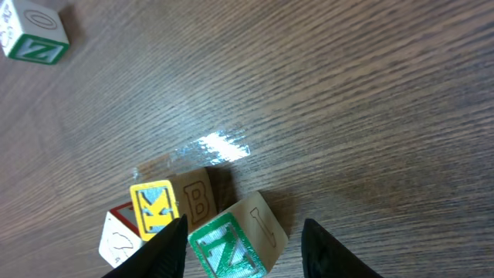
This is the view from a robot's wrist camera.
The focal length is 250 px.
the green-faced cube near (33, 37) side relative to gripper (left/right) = Left.
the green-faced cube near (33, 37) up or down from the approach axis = Up.
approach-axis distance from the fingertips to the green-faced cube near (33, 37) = 4.3 in.
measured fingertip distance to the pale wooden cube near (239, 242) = 0.4 in.
